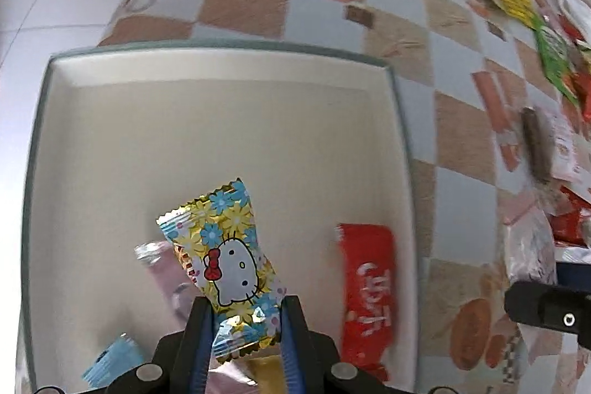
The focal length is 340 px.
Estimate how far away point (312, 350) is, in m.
0.09
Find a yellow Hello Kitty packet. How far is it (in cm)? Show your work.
Location: (211, 232)
Edge pixels: (198, 197), (261, 347)
Span in pixels = √((261 − 198)² + (347 − 197)²) = 163 px
Actual span ≈ 5.8 cm
Distance = focal length × actual span ÷ span in pixels = 340 × 5.8 ÷ 163 = 12.1 cm
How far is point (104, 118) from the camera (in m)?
0.19
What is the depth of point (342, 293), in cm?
18.7
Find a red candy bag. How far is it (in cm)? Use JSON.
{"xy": [367, 245], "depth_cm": 18.2}
